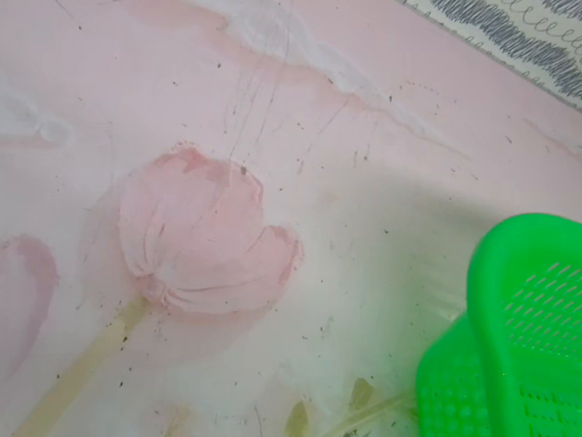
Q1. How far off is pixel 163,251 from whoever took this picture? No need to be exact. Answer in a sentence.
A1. From the lens, pixel 163,251 is about 27 centimetres away.

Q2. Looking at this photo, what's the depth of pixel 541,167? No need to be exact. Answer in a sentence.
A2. The distance between the lens and pixel 541,167 is 47 centimetres.

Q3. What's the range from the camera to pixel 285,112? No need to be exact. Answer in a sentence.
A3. The depth of pixel 285,112 is 36 centimetres.

